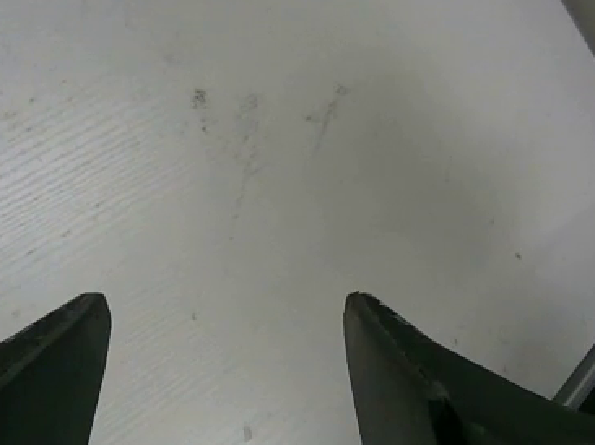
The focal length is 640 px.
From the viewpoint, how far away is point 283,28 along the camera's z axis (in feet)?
1.247

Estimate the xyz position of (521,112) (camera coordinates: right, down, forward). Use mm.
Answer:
(165, -81, 486)

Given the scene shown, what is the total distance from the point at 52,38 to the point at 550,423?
29.0 cm

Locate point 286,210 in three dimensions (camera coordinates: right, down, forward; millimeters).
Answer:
(-6, -6, 344)

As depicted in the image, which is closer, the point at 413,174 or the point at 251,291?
the point at 251,291

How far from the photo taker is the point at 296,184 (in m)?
0.352

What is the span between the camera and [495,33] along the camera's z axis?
0.498 metres

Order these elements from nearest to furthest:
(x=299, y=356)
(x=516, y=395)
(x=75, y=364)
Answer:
(x=516, y=395)
(x=75, y=364)
(x=299, y=356)

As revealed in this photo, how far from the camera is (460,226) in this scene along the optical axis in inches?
16.38

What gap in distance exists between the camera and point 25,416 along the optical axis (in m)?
0.093

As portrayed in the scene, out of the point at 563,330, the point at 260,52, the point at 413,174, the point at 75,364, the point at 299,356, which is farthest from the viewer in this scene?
the point at 563,330

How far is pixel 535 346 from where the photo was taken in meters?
0.424

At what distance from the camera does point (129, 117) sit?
0.307 m

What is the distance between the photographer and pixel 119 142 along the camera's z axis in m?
0.301

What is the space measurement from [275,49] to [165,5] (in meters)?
0.069

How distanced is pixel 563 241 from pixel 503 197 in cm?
6.3

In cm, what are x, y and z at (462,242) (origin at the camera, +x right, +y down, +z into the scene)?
(10.4, 1.3, 41.3)

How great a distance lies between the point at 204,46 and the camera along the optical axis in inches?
13.56

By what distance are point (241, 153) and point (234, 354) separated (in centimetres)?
10.7

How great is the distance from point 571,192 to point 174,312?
336mm

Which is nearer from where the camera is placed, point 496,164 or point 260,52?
point 260,52

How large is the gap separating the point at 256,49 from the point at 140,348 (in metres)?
0.183

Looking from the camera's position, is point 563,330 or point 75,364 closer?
point 75,364
